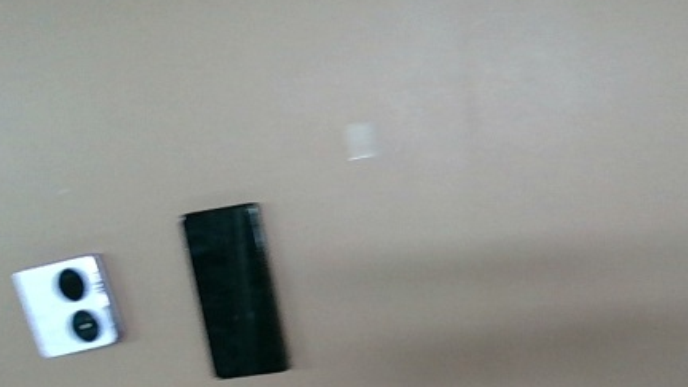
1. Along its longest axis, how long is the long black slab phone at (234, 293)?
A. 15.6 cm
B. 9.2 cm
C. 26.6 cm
A.
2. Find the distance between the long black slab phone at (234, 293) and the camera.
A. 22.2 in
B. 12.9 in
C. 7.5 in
A.
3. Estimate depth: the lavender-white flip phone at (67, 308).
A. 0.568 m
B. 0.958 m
A.
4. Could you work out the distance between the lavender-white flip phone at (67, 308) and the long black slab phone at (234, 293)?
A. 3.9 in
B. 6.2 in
B.
